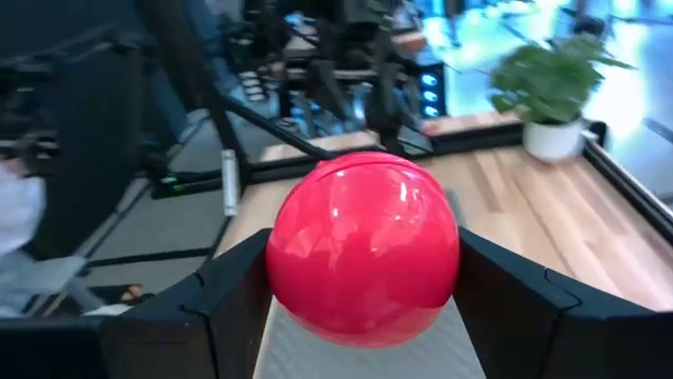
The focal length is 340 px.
Side to side, the width of the red ball is about 49 millimetres.
The depth of the red ball is 81 millimetres.
